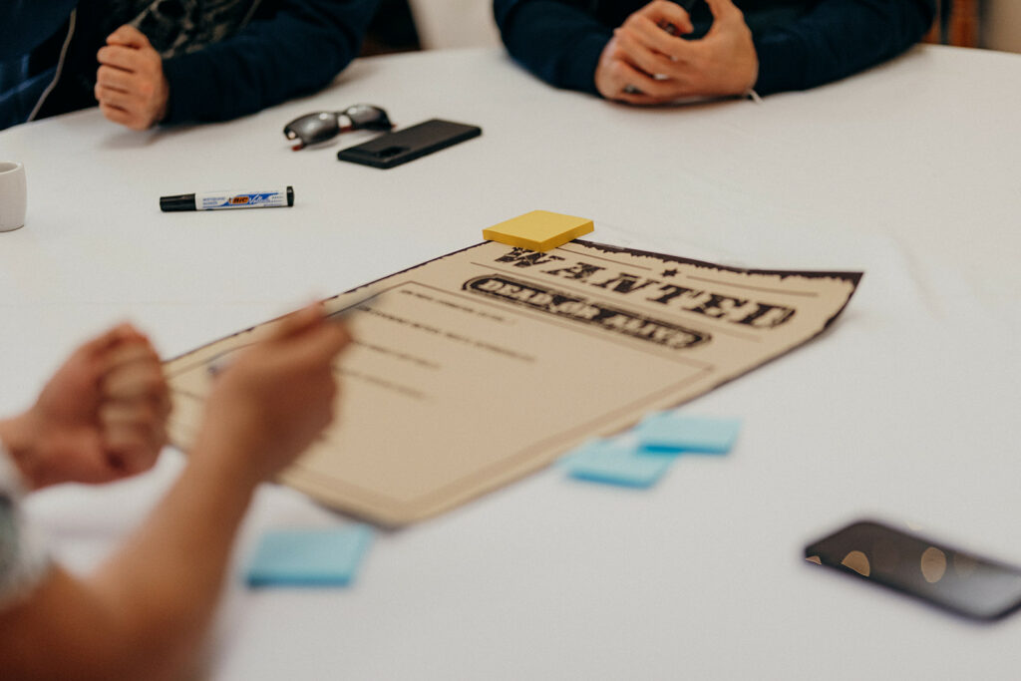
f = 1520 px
is the black marker pen seen at [227, 200] thinner than 0.03 metres across
=> yes
How big is the black smartphone seen at [409, 143] along its longest side, in metres? Digits only.
=> 0.15
which one closer to camera, the light blue sticky note seen at [309, 556] or the sunglasses seen at [335, 124]?
=> light blue sticky note
From the paper poster seen at [517, 364], how far is the light blue sticky note seen at [309, 556], in metres? Digits only.
=> 0.23
